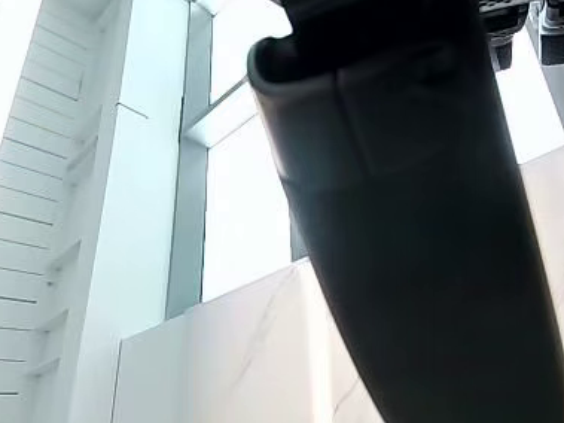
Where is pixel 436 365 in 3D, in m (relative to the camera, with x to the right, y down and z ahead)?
(0.021, 0.021, 0.058)

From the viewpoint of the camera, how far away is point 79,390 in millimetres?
1856

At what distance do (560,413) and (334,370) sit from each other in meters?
1.177

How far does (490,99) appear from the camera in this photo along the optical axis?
4.8 cm

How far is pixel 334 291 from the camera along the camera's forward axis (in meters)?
0.059

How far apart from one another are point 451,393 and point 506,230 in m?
0.024

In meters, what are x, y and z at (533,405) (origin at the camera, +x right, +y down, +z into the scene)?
(0.034, 0.026, 0.056)

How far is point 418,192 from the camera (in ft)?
0.173

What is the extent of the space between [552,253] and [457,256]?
1002 millimetres

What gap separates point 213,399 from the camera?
1.448 metres

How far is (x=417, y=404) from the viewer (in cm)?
6.1

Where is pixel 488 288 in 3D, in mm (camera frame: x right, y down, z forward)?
(26, 10, 54)

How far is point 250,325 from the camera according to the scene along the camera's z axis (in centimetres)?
143.6

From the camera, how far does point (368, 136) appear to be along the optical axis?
2.05 inches

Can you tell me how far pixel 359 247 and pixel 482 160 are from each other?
0.061ft

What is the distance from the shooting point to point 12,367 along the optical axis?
2140 mm
